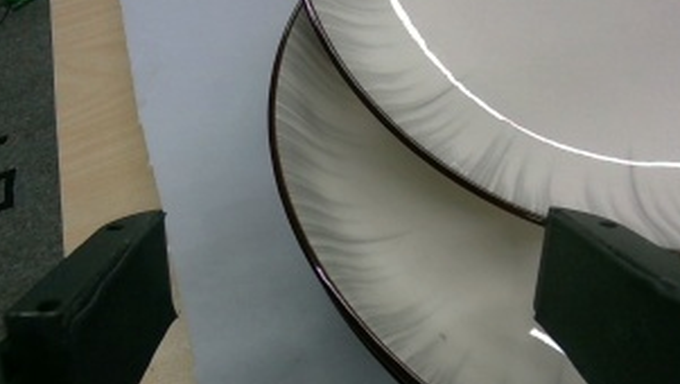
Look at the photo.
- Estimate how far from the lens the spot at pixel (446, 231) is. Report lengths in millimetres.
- The depth is 129 millimetres.
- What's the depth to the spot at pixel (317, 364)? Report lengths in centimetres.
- About 12.7 centimetres.
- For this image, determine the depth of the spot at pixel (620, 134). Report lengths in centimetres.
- The depth is 14.1 centimetres.
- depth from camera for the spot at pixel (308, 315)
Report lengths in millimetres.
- Looks like 133 millimetres.
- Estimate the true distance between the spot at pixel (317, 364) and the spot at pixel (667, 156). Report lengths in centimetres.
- About 11.0 centimetres, straight-line.
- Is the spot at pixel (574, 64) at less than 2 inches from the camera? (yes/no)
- no
